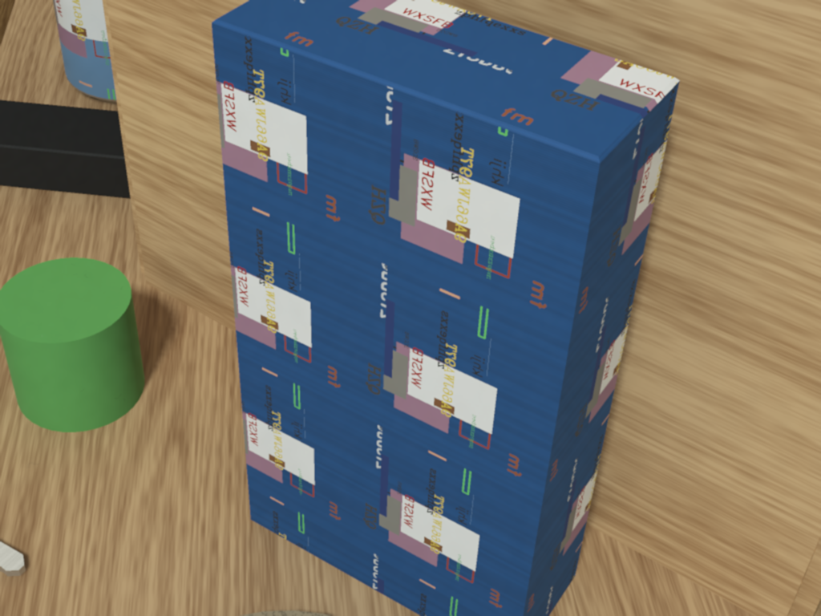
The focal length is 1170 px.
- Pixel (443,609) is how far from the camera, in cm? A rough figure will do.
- 33 cm
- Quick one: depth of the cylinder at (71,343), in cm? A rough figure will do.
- 37 cm
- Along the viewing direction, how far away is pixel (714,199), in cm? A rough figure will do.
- 28 cm
